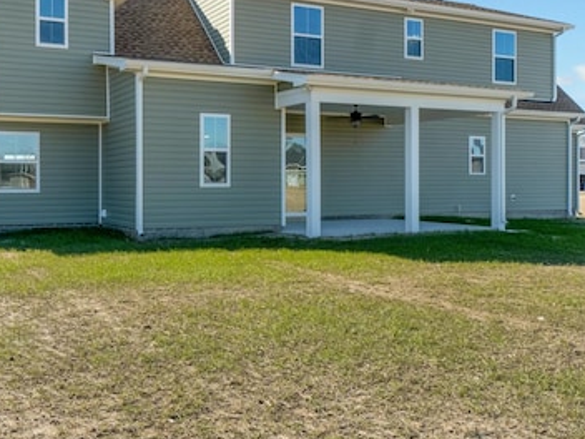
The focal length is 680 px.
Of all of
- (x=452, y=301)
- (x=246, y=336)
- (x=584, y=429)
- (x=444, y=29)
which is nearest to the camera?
(x=584, y=429)

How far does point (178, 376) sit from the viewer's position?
5168 millimetres

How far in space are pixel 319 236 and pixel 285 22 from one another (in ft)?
18.9

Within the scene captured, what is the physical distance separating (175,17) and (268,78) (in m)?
4.12

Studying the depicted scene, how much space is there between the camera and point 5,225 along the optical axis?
46.3ft

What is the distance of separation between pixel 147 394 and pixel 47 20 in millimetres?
11278

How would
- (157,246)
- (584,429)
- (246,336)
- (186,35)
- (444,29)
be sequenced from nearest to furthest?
(584,429) → (246,336) → (157,246) → (186,35) → (444,29)

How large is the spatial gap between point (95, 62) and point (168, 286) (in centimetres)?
733

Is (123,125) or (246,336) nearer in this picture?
(246,336)

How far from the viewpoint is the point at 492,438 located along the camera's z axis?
429 centimetres

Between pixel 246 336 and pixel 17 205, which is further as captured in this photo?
pixel 17 205

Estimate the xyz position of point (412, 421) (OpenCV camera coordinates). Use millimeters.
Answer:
(757, 1285, 4503)

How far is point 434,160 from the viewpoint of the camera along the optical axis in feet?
63.4

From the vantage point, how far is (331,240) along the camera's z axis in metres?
13.5

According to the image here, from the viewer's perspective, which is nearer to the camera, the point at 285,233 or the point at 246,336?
the point at 246,336

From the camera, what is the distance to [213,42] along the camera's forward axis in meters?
16.1

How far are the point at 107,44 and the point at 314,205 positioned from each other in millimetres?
5717

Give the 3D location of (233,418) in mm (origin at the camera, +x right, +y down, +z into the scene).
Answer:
(-384, 1272, 4395)

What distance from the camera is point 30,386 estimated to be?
483 centimetres

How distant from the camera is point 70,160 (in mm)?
14780

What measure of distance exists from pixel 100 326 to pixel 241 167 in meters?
8.08

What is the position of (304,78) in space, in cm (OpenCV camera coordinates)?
(23, -273, 1318)

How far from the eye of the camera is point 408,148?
48.5ft
